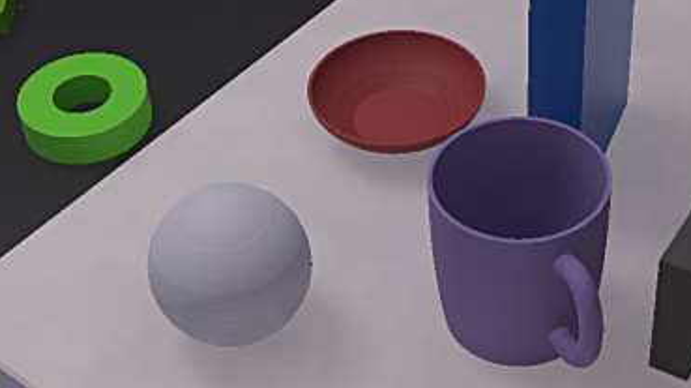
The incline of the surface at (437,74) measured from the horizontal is 38°.
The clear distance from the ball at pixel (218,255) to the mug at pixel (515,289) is 5.5 centimeters.
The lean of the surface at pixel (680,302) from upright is 0°.
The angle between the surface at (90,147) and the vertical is 0°.
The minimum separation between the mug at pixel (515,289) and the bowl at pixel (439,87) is 6.2 centimeters.
